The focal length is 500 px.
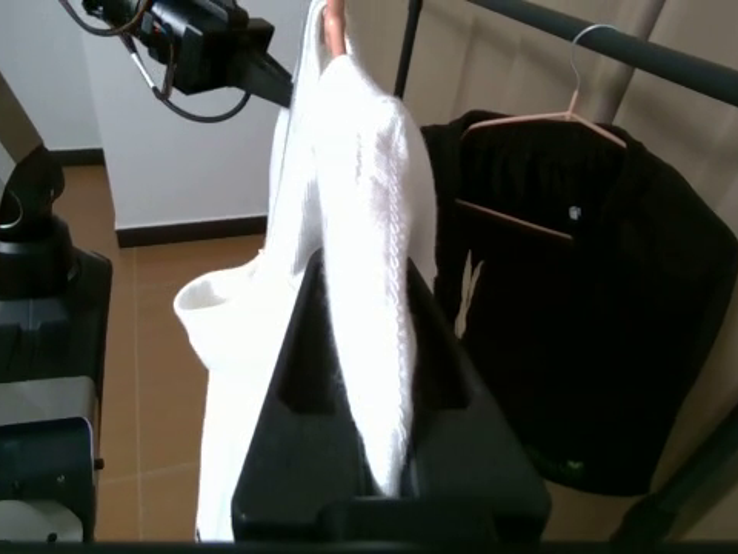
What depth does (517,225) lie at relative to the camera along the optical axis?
0.62 metres

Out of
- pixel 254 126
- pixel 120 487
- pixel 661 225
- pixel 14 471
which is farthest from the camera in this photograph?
pixel 254 126

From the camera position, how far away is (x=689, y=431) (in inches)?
27.57

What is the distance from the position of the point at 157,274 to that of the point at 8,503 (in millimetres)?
1475

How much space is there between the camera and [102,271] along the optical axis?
561mm

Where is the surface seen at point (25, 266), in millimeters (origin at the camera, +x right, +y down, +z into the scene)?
(-361, -10, 483)

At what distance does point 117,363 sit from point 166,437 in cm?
31.5

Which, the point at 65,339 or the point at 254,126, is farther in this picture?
the point at 254,126

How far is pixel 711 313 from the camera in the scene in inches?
23.03

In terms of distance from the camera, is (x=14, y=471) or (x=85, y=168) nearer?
(x=14, y=471)

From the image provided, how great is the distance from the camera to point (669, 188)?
55.7cm

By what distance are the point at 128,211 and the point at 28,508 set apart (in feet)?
5.37

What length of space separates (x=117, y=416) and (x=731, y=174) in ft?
4.55

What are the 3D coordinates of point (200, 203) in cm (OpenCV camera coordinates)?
(-67.1, -29.0, 191.1)

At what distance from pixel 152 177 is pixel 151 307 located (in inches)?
20.20

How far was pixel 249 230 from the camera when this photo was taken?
78.91 inches

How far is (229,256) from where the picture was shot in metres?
1.90

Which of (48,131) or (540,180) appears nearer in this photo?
(540,180)

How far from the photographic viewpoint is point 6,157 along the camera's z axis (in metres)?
0.41

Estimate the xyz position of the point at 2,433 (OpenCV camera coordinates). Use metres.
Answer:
(-0.321, 0.137, 0.399)

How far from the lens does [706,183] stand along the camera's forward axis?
61.5 centimetres

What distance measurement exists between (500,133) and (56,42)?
2.12 meters

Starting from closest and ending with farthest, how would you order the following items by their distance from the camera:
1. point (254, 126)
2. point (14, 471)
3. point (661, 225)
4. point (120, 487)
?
point (14, 471) < point (661, 225) < point (120, 487) < point (254, 126)
